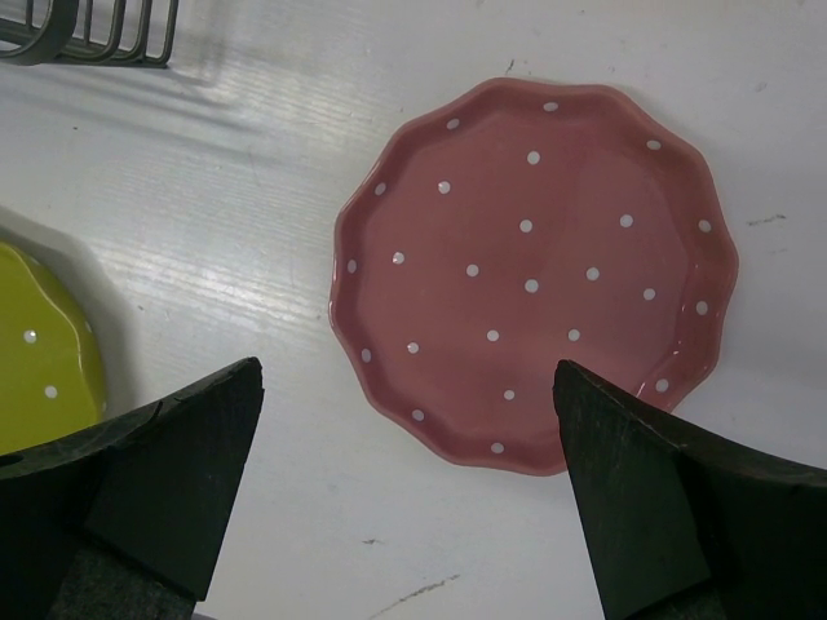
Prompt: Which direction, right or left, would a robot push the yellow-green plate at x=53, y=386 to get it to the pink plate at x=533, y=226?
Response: Right

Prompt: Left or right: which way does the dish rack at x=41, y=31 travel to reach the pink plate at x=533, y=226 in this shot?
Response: Right

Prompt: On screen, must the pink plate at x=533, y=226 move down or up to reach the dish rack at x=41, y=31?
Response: Up

